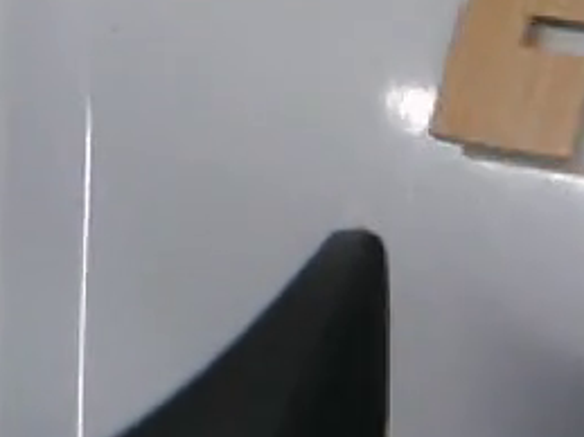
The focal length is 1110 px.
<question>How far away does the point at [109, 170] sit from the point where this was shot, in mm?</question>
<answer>228 mm</answer>
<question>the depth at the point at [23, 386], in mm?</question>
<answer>225 mm</answer>
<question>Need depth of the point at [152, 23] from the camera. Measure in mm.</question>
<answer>230 mm</answer>
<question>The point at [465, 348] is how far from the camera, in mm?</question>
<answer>191 mm</answer>
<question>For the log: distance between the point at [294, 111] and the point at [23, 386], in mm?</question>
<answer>71 mm</answer>
